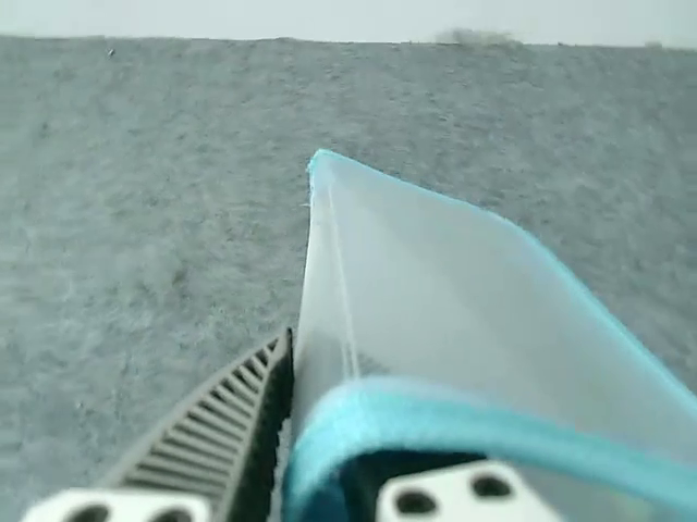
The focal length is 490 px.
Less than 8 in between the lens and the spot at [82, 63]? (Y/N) N
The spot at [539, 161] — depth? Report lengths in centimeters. That's 33.7 cm.
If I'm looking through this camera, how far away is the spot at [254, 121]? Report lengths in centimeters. 36.3 cm from the camera.
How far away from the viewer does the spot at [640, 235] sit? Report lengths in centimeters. About 29.9 cm from the camera.
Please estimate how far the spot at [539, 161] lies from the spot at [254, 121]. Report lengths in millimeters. Roughly 205 mm in a straight line.
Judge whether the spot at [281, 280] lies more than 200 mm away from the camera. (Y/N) Y
